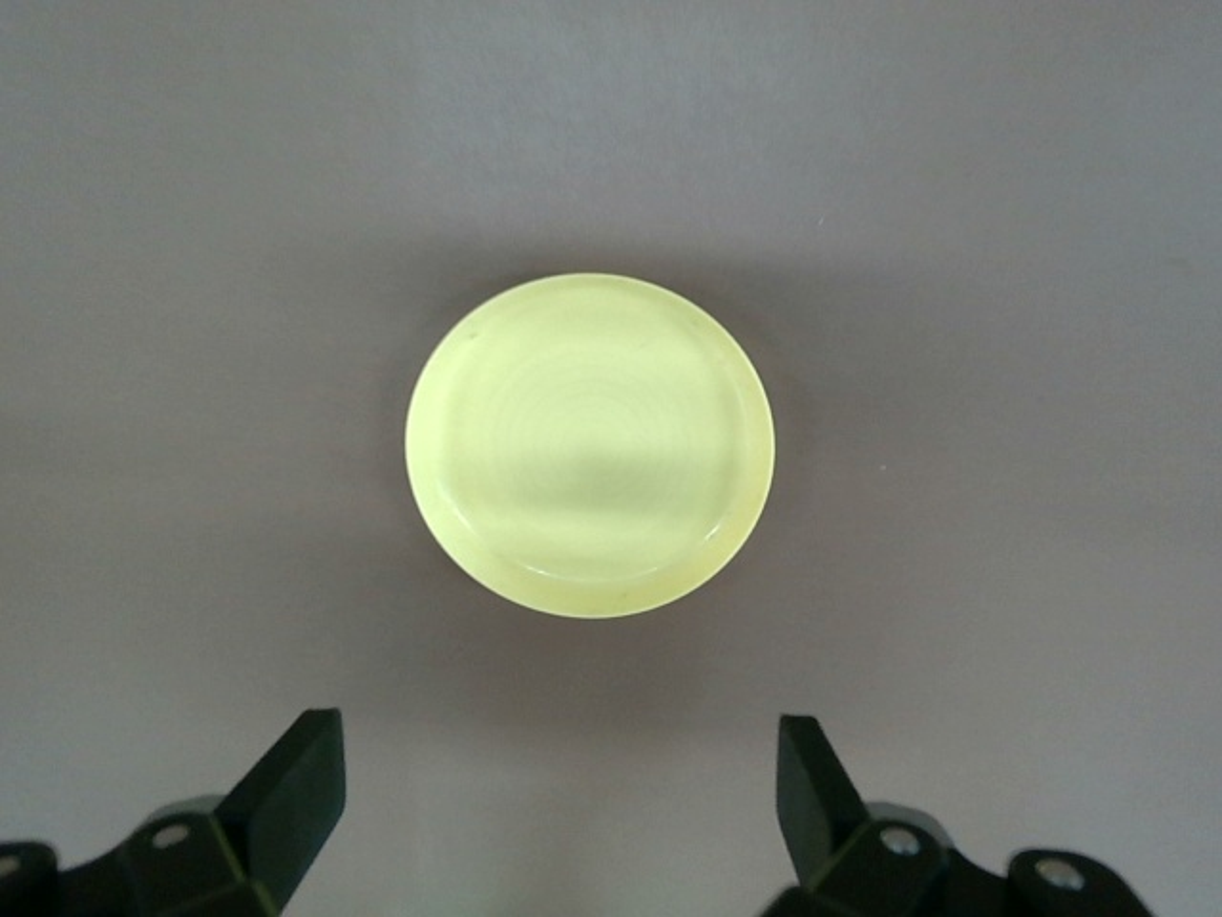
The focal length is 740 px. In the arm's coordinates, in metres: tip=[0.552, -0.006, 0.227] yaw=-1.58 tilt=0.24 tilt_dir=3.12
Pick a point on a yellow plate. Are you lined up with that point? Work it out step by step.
Yellow plate: at (592, 419)
Where the gripper would land: (590, 420)
Error right in the image ≈ 0.001 m
Error up in the image ≈ 0.000 m
Image right, in the arm's axes = (cos(yaw), sin(yaw)) = (cos(-1.58), sin(-1.58)) = (-0.009, -1.000)
Image up, in the arm's axes = (-sin(yaw), cos(yaw)) = (1.000, -0.009)
Move = error right × image right + error up × image up = 0.001 × (-0.009, -1.000) + 0.000 × (1.000, -0.009) = (0.000, -0.001) m
New position = tip + move = (0.552, -0.006) + (0.000, -0.001) = (0.552, -0.007) m
Length of the move = √(0.000² + (-0.001)²) = 0.001 m
Lined up (within 0.02 m)? 0.001 < 0.02, so yes
